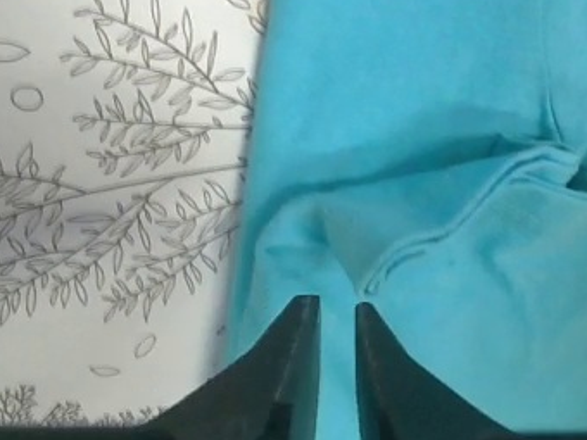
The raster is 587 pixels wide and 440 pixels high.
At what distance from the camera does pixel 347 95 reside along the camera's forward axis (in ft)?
0.607

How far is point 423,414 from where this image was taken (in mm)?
82

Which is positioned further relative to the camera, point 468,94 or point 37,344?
point 468,94

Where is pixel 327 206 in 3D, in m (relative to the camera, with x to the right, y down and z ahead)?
(0.009, -0.004, 0.180)

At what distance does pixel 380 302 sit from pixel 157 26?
0.101 metres

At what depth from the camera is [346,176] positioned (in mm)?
190

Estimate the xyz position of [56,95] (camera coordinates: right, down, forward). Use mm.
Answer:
(-54, -28, 157)

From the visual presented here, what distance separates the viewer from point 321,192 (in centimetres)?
18.7

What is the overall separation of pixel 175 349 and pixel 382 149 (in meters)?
0.082

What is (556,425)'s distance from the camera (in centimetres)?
26.6

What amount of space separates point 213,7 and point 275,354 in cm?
9.5

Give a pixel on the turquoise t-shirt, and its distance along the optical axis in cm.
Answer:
(491,71), 20.1 cm

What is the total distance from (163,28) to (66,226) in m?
0.053

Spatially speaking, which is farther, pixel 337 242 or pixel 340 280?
pixel 340 280

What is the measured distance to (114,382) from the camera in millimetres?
188

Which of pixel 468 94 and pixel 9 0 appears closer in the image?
pixel 9 0

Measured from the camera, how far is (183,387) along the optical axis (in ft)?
0.652

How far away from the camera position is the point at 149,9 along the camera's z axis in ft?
0.524
